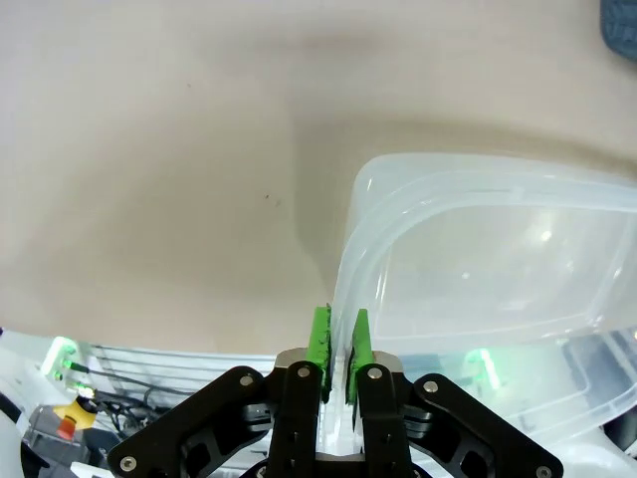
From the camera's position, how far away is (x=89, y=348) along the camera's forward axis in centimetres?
51.3

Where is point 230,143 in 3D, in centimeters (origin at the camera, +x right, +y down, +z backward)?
(-5.4, -6.2, -21.2)

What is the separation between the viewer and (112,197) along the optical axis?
22.9cm

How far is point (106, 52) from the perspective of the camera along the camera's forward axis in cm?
17.4

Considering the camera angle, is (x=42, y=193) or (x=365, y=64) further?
(x=42, y=193)

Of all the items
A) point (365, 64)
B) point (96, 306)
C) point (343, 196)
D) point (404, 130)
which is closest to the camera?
point (365, 64)

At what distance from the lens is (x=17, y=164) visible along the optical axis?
20.9cm

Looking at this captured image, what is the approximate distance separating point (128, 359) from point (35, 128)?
0.449 metres

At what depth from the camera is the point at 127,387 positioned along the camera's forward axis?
560 millimetres

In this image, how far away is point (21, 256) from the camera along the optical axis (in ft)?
0.837

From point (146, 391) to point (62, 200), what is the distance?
46.7 cm

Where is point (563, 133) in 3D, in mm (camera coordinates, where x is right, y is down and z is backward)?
(174, -78, -206)

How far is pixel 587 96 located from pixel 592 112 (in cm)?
1.4

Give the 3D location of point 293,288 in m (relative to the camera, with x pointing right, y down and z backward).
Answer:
(-0.019, 0.034, -0.274)

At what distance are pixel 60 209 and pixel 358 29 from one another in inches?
9.83

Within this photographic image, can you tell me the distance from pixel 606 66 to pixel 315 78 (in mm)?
213

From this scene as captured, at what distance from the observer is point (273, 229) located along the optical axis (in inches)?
9.69

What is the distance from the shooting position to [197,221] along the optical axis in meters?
0.241

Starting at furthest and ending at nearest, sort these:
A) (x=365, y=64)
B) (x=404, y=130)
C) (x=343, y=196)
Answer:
1. (x=343, y=196)
2. (x=404, y=130)
3. (x=365, y=64)

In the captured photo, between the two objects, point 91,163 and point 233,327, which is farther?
point 233,327

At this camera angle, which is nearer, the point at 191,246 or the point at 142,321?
the point at 191,246

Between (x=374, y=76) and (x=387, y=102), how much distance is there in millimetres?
18

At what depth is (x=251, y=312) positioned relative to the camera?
287 millimetres
